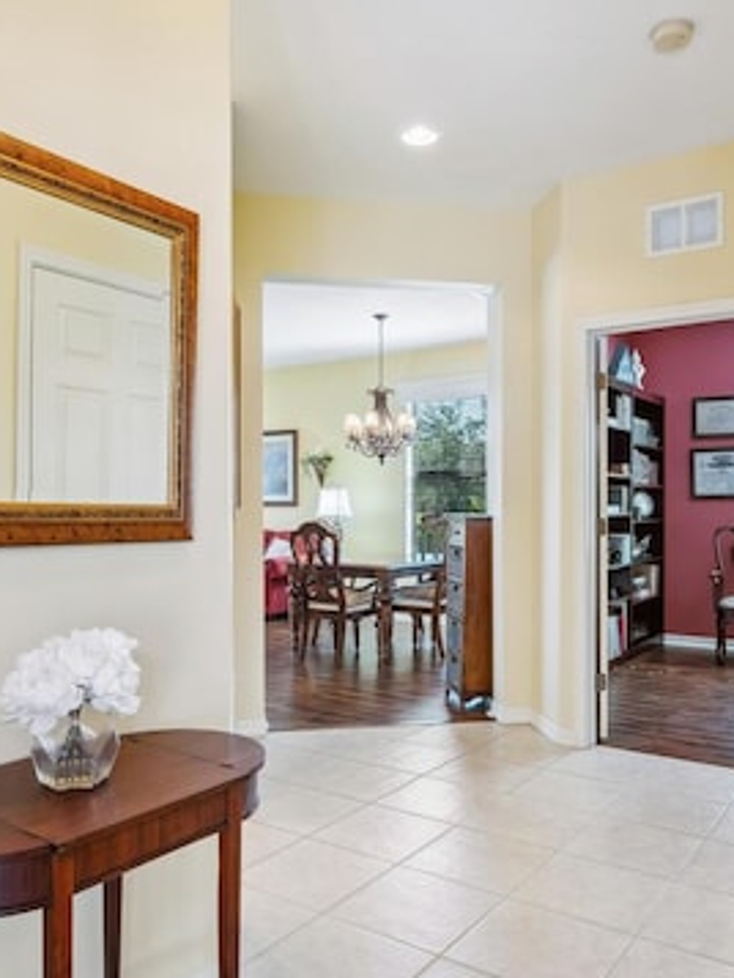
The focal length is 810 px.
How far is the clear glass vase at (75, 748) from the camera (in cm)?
143.7
